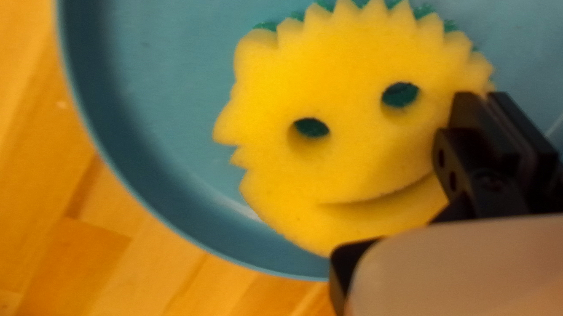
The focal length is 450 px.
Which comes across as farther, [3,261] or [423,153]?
[3,261]

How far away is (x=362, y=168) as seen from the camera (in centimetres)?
16.4

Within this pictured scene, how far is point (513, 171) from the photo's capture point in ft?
0.380

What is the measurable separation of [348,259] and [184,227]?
0.121 meters

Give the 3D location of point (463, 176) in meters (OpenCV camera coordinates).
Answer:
(0.049, 0.005, 0.118)

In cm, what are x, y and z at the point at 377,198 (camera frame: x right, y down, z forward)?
(3.7, 1.6, 17.3)

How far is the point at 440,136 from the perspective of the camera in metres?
0.140

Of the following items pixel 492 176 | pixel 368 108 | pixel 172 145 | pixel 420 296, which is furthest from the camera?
pixel 172 145

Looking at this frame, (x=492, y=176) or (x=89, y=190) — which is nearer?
(x=492, y=176)

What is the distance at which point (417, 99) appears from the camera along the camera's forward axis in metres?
0.158

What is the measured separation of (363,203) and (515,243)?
0.101 meters

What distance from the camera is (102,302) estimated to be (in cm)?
25.5

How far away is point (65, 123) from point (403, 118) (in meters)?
0.143

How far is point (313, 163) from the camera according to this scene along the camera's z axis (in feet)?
0.538

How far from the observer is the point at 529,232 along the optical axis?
7.6 cm

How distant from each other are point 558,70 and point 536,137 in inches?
4.44

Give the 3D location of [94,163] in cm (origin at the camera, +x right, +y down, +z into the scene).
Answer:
(-8.5, 0.2, 20.9)

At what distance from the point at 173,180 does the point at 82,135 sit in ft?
0.145

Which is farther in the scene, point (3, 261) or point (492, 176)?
point (3, 261)

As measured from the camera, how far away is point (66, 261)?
0.237m

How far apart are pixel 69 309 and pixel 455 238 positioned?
240mm

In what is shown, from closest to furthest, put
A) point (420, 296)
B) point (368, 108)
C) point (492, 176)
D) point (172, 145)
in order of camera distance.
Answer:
point (420, 296)
point (492, 176)
point (368, 108)
point (172, 145)

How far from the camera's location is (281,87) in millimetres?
151
